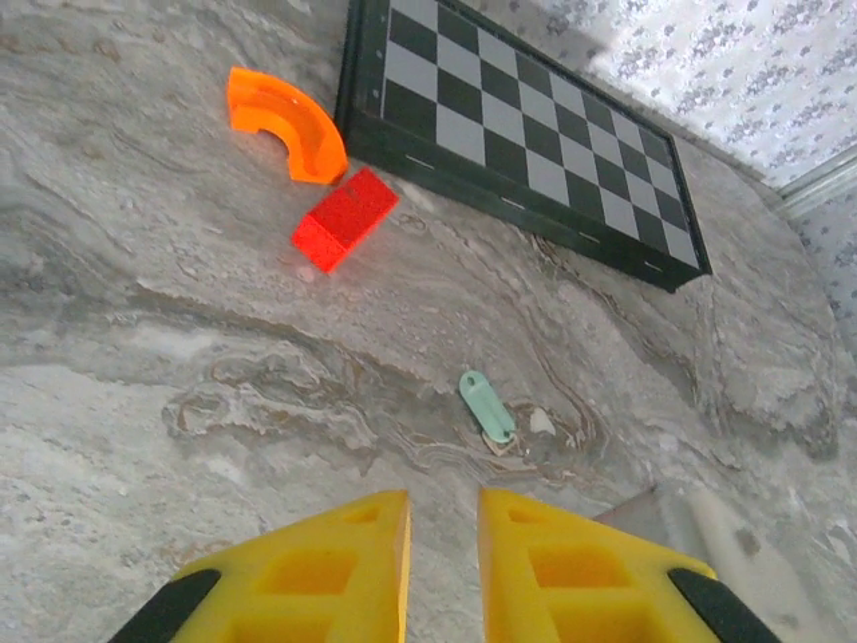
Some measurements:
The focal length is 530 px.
If the image were wrongly displayed as its mirror image, which way would one look from the key at pixel [486, 406] to find the red block at pixel [344, 219], left or right?
=> Right.
Project the centers of the red block at pixel [344, 219] and the key at pixel [486, 406] onto the image's horizontal axis. Which end of the resulting interval, left or right, comes from the red block at pixel [344, 219]?
=> Left.
Pushing a blind up over this picture from the bottom, which disappears first: the key at pixel [486, 406] or the red block at pixel [344, 219]?
=> The key.
